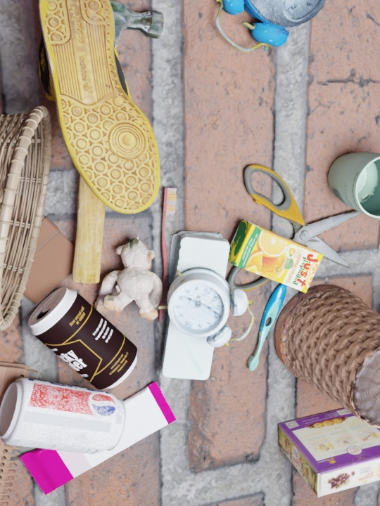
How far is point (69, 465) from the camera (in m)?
0.866
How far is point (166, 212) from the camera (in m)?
0.839
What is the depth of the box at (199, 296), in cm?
85.9
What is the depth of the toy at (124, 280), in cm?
81.4
